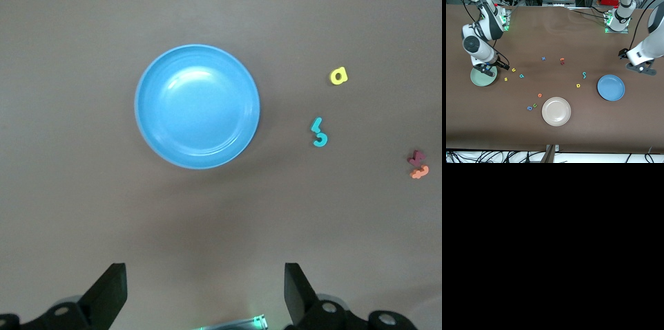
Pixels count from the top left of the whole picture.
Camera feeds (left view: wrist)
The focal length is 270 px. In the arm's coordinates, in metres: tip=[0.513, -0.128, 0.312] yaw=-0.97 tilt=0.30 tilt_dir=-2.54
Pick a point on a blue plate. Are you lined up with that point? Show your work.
Blue plate: at (197, 107)
Going straight down, the gripper lands at: (216, 134)
Gap right in the picture ≈ -0.031 m
Gap up in the picture ≈ 0.047 m
Picture right, in the arm's axes = (cos(yaw), sin(yaw)) = (cos(-0.97), sin(-0.97)) = (0.565, -0.825)
Picture up, in the arm's axes = (-sin(yaw), cos(yaw)) = (0.825, 0.565)
Move = gap right × picture right + gap up × picture up = -0.031 × (0.565, -0.825) + 0.047 × (0.825, 0.565) = (0.021, 0.052) m
Target = tip + move = (0.513, -0.128) + (0.021, 0.052) = (0.534, -0.076) m
Distance to move = √(0.021² + 0.052²) = 0.056 m
Lined up (within 0.02 m)? 0.056 ≥ 0.02, so no
